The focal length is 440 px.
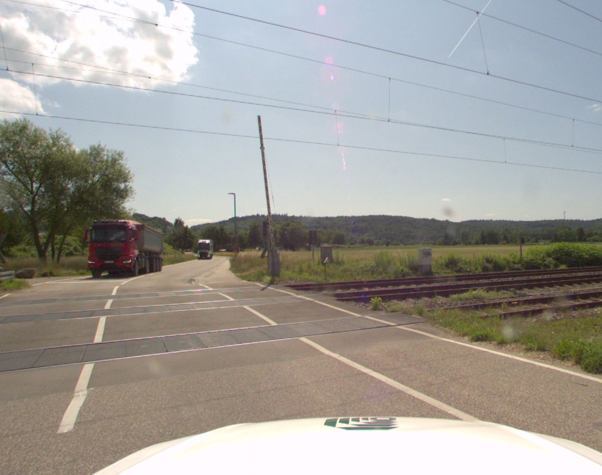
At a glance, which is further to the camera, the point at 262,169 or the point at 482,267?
the point at 482,267

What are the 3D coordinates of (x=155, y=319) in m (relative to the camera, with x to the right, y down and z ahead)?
(-3.23, 1.87, 10.46)

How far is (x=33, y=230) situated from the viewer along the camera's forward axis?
4294 cm

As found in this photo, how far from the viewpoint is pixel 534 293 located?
13792mm

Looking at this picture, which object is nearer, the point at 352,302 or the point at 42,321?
the point at 42,321

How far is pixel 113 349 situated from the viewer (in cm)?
784

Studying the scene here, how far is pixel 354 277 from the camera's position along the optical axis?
72.1 feet

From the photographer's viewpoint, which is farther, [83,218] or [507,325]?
[83,218]

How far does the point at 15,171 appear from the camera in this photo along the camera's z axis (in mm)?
38665

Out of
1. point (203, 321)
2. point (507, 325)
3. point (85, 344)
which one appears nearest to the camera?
point (507, 325)

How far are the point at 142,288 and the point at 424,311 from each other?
13.2 meters

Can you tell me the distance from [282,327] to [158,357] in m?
2.79

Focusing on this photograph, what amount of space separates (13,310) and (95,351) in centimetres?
720

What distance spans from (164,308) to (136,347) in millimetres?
4660

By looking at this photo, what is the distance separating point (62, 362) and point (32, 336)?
2.53 metres

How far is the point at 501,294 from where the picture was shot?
13546 millimetres

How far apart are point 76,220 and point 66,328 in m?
33.6

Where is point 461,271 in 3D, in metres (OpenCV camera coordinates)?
(9.73, 2.04, 25.47)

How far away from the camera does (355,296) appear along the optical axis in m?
15.1

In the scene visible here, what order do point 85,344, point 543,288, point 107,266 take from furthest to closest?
point 107,266 → point 543,288 → point 85,344

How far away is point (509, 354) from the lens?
601 cm

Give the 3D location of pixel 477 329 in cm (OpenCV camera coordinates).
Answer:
(310, 160, 733)

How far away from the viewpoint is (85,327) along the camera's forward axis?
9834 mm
